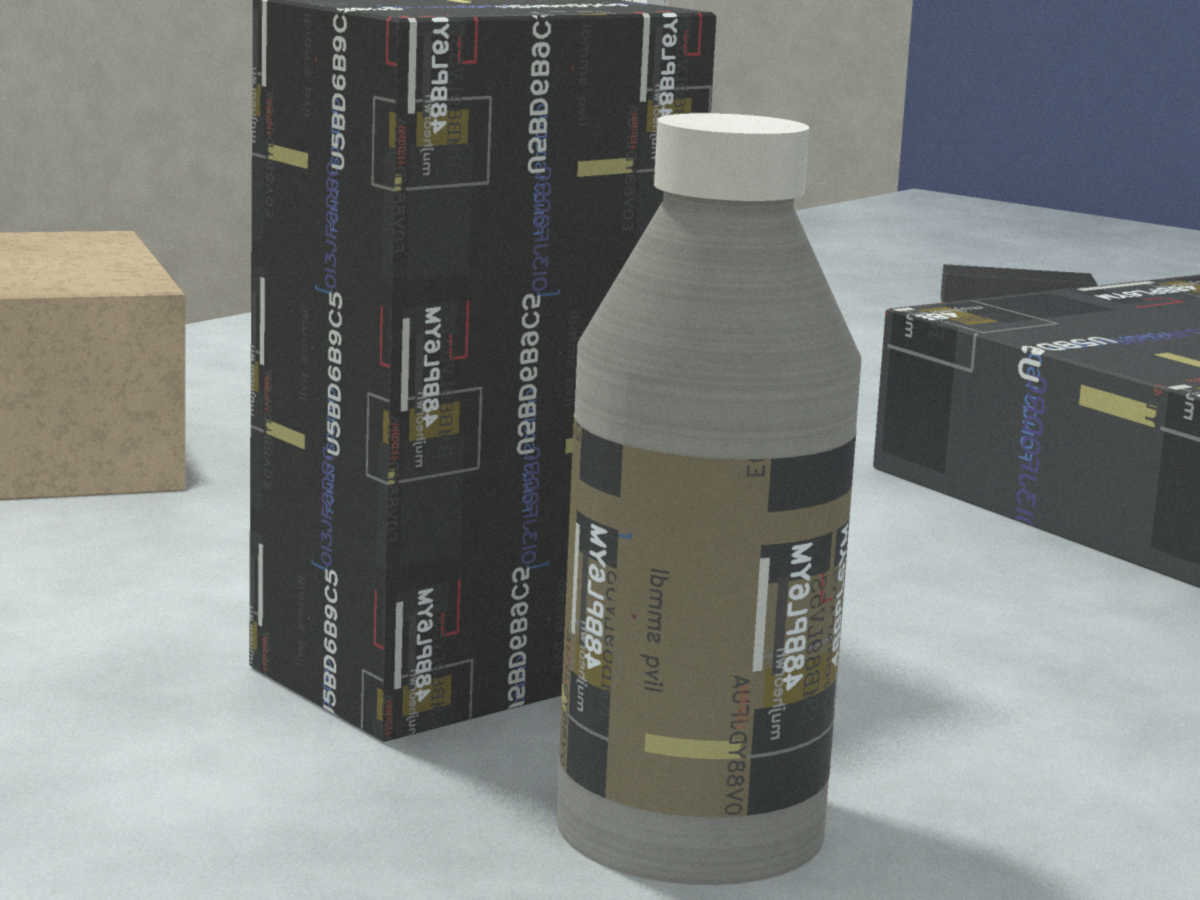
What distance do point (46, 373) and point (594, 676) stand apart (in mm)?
289

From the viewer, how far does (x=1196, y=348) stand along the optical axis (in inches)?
28.36

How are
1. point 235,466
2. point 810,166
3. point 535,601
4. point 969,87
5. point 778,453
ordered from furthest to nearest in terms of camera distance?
1. point 810,166
2. point 969,87
3. point 235,466
4. point 535,601
5. point 778,453

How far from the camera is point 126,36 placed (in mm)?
4659

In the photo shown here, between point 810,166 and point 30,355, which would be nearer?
point 30,355

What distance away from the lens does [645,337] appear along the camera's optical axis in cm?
44.1

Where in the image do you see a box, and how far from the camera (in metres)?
(436,329), 0.507 metres

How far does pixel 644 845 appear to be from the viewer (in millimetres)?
462

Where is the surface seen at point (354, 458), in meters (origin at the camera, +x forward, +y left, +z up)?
(0.518, 0.056, -0.002)

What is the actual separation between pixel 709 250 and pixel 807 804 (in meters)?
0.117

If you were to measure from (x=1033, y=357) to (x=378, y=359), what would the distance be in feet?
0.898

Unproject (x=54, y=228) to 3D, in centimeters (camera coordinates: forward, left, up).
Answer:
(481.0, 115.3, 46.8)

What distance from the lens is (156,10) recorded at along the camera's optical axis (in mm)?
4628

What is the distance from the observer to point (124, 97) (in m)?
4.693

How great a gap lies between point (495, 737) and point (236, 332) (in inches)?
17.14

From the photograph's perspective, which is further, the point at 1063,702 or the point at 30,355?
the point at 30,355

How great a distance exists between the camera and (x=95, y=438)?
698 millimetres

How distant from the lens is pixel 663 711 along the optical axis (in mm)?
453
